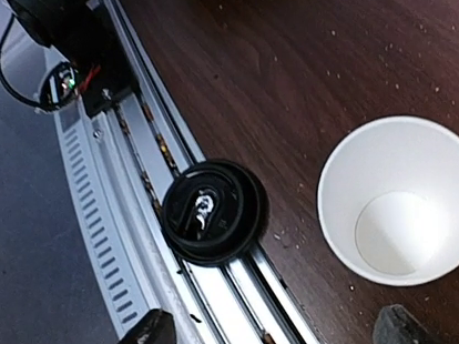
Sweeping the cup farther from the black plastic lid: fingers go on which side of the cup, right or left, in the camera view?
Left
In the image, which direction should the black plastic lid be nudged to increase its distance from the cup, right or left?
Left
